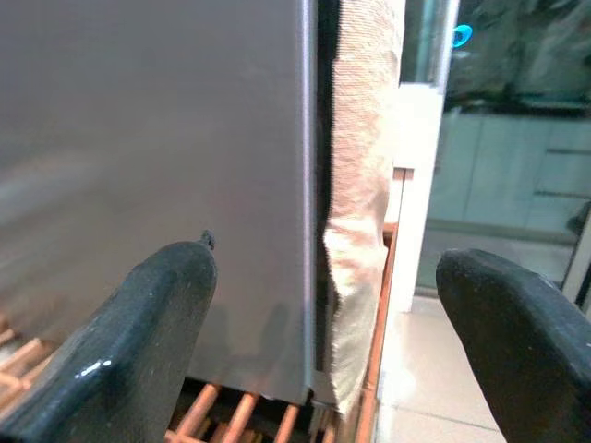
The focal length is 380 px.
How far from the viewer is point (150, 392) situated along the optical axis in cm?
6.3

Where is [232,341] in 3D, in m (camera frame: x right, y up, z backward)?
(-0.056, -0.100, -0.318)

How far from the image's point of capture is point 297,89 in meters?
0.204

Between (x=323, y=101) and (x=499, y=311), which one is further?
(x=323, y=101)

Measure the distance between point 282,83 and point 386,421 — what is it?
41.66 inches

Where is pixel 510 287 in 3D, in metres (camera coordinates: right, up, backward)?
(0.041, -0.013, -0.073)

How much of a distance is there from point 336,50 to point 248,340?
228 mm

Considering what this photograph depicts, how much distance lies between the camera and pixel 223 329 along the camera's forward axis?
0.316 metres

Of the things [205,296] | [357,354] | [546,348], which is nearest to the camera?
[546,348]

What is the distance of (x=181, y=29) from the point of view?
207 mm

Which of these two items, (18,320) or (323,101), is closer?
(323,101)

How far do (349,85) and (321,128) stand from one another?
0.028 meters

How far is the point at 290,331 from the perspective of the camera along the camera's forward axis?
0.287m

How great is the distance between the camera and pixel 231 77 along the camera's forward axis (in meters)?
0.212

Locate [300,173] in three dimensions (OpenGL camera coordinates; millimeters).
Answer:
(1, 29, -226)

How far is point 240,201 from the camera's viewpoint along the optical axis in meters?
0.249

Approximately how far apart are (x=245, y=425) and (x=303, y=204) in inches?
9.37

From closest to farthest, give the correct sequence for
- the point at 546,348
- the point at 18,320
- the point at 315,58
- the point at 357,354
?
the point at 546,348 → the point at 315,58 → the point at 357,354 → the point at 18,320

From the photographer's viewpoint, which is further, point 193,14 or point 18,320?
point 18,320

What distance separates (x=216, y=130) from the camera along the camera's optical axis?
230 mm

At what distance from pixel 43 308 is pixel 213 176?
0.287m

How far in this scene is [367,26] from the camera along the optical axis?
0.189 m
